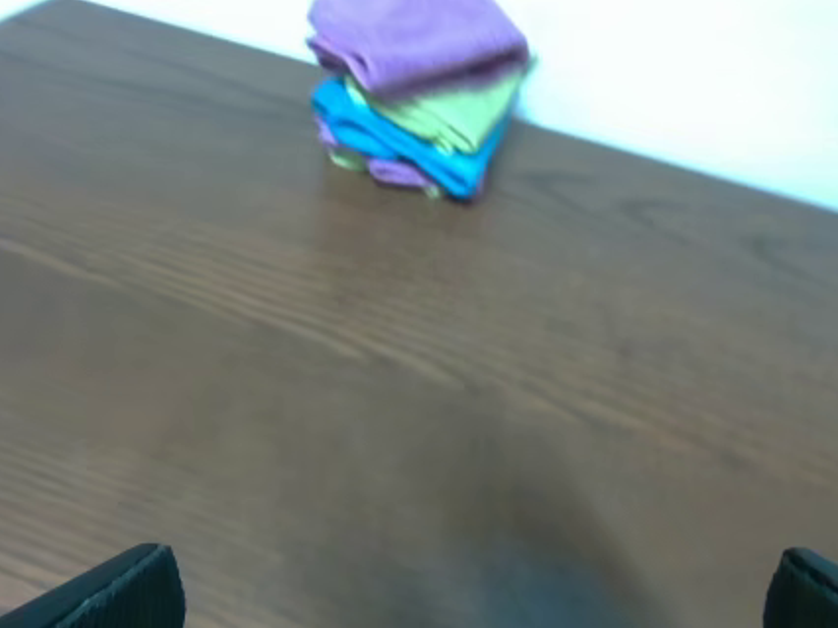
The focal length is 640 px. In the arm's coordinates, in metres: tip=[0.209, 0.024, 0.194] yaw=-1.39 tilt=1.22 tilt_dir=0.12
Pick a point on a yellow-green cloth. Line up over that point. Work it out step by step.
Yellow-green cloth: pixel (453, 117)
Spot straight below the gripper: below the picture
Error right in the picture ≈ 0.010 m
Error up in the picture ≈ 0.405 m
Picture right, in the arm's axes = (cos(yaw), sin(yaw)) = (cos(-1.39), sin(-1.39)) = (0.180, -0.984)
Picture up, in the arm's axes = (-sin(yaw), cos(yaw)) = (0.984, 0.180)
Move = error right × picture right + error up × picture up = 0.010 × (0.180, -0.984) + 0.405 × (0.984, 0.180) = (0.400, 0.063) m
New position = tip + move = (0.209, 0.024) + (0.400, 0.063) = (0.609, 0.087) m
Length of the move = √(0.400² + 0.063²) = 0.405 m
Already lined up (within 0.02 m)? 0.405 ≥ 0.02, so no
